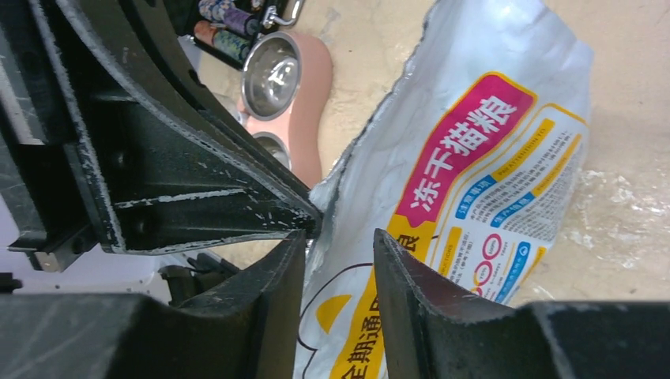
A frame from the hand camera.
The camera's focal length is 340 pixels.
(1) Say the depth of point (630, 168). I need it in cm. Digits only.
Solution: 31.2
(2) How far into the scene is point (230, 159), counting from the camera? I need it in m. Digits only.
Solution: 0.120
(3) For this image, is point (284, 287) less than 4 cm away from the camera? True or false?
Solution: False
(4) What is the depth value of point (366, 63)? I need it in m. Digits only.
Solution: 0.485
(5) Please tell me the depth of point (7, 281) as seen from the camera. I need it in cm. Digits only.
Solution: 35.0
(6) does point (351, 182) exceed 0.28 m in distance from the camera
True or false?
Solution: False
